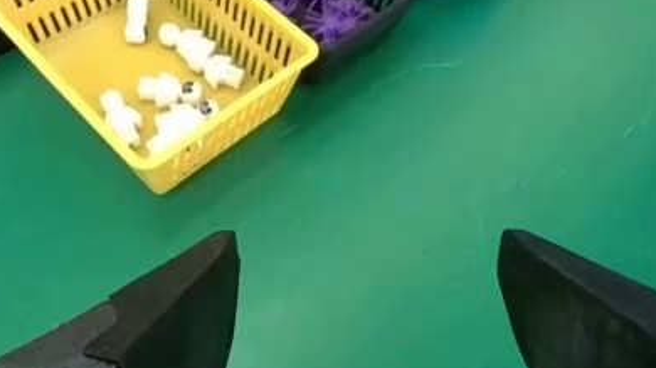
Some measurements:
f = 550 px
**Question:** Say how far the yellow bin at <150, 41> is from the spot at pixel <73, 73>. Measure in mm.
**Answer:** 49 mm

**Question:** Say how far the spot at pixel <300, 313> is from the spot at pixel <14, 192>. Measure in mm.
**Answer:** 155 mm

**Question:** Say how far the spot at pixel <397, 338> is from the spot at pixel <278, 26>. Measure in mm.
**Answer:** 170 mm

**Question:** Say how far the spot at pixel <634, 256> is from the spot at pixel <586, 73>. Measure in mm.
**Answer:** 139 mm

